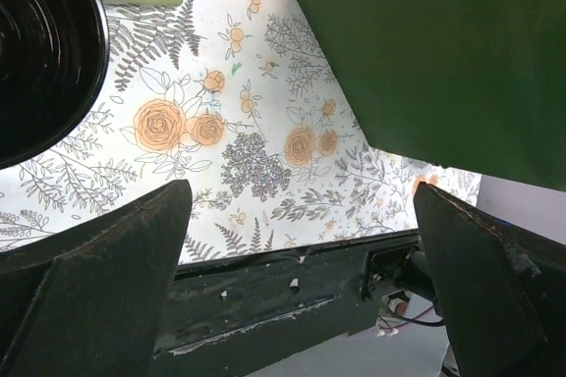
Which side would I find the black cup on relative to my fingers, left or right?
A) left B) right
Answer: A) left
In the approach direction, what's the distance between the fingertips and the black cup?
A) 0.060 meters B) 0.032 meters
Answer: A) 0.060 meters
Relative to the gripper, how far over to the left or right is the green paper bag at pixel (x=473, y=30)?
A) 0.112 meters to the right B) 0.112 meters to the left
Answer: A) 0.112 meters to the right
What's the remaining forward stroke to the green paper bag?
A) 0.078 meters B) 0.142 meters
Answer: B) 0.142 meters
